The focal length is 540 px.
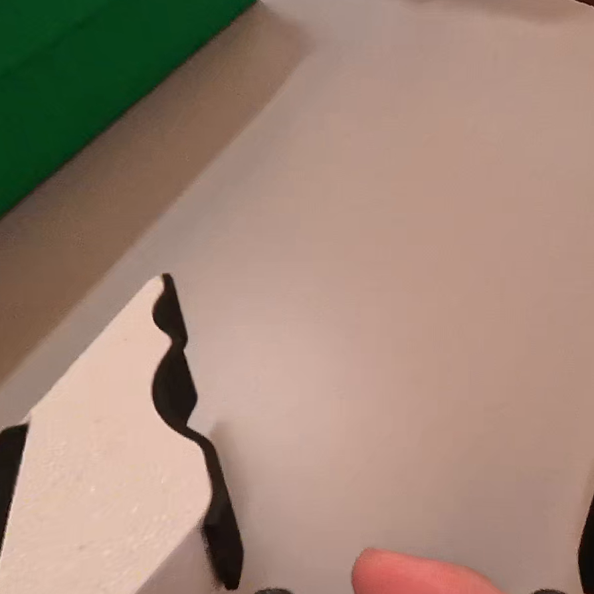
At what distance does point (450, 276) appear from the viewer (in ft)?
0.73

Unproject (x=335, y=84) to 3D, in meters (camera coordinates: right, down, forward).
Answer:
(0.024, -0.112, 0.290)

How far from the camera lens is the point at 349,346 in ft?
0.68

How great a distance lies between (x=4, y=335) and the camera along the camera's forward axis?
0.22m

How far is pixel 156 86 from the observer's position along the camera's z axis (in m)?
0.29

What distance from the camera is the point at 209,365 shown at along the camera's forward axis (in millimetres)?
207

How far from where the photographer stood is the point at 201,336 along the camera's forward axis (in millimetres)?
213

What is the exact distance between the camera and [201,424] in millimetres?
195

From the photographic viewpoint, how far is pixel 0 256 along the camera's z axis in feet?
0.77

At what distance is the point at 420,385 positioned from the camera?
19.7 cm
